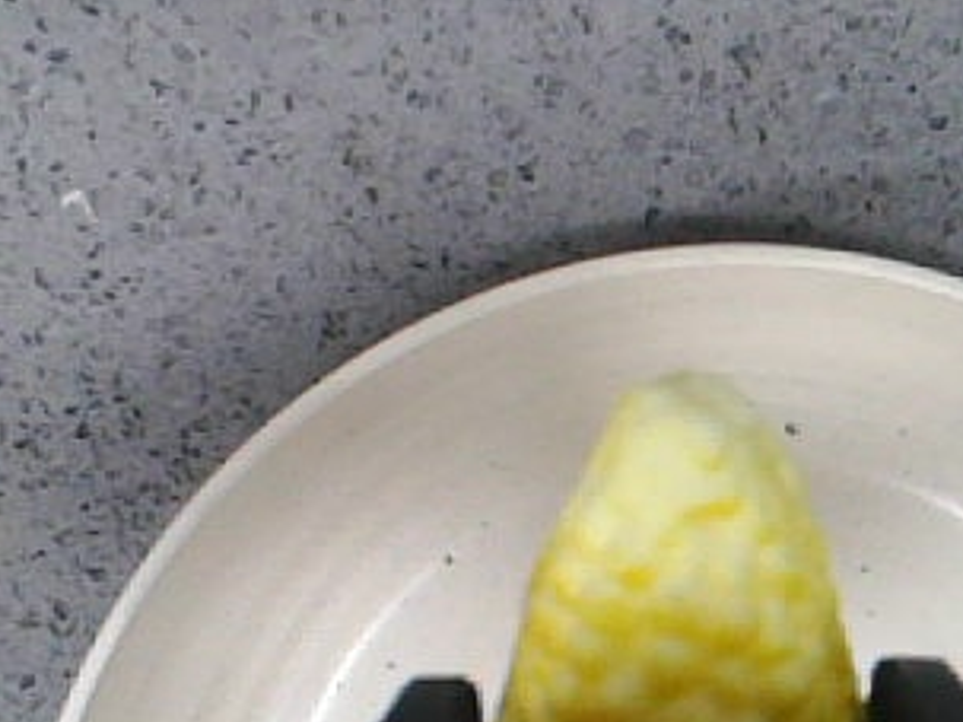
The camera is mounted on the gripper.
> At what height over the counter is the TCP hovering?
0.128 m.
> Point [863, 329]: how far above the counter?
0.024 m.
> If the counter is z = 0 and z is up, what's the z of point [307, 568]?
0.020 m.
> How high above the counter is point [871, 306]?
0.026 m.
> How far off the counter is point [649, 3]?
0.000 m.
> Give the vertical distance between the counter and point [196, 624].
0.024 m.
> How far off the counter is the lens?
0.249 m.
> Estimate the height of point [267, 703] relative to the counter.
0.016 m.
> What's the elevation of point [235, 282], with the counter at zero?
0.000 m.
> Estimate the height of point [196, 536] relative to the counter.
0.029 m.
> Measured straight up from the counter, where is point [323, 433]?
0.028 m.
